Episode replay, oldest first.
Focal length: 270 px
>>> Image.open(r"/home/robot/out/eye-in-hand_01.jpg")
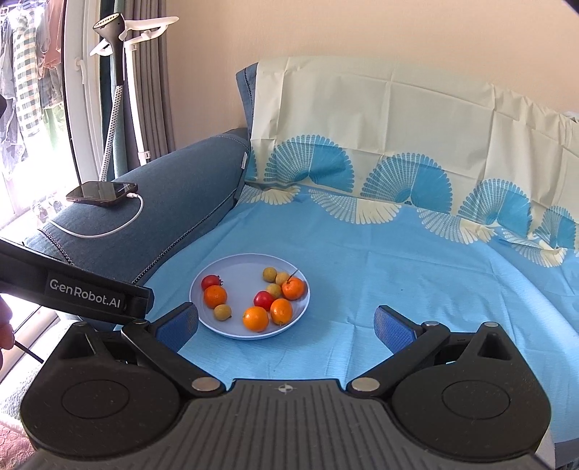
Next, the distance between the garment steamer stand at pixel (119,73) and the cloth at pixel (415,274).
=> roughly 102.0 centimetres
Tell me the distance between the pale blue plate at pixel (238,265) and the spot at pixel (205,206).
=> Best guess: 19.9 centimetres.
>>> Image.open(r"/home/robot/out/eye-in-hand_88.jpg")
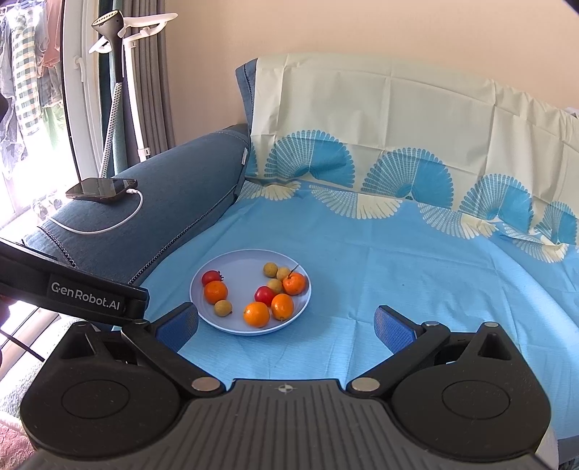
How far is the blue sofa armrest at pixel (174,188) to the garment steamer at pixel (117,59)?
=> About 57.8 centimetres apart.
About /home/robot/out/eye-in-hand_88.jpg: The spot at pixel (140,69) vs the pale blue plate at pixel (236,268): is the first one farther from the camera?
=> yes
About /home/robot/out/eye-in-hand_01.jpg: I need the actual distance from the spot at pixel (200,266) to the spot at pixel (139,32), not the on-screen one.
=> Straight line: 77.4 centimetres.
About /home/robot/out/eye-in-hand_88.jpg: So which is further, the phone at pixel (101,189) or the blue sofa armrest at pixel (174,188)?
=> The blue sofa armrest, I'd say.
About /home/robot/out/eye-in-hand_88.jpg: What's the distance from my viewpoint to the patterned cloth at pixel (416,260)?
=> The depth is 53.1 centimetres.
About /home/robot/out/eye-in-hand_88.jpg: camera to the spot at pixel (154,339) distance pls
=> The depth is 7.6 centimetres.
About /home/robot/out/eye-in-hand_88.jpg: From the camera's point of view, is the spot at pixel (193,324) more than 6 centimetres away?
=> yes
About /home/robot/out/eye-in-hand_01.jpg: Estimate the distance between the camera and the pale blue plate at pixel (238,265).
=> Depth: 50.8 centimetres.
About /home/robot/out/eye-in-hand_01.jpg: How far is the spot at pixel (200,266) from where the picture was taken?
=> It's about 50.9 centimetres away.
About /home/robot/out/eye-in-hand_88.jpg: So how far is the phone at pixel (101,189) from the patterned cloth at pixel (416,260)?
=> Somewhere around 64.1 centimetres.
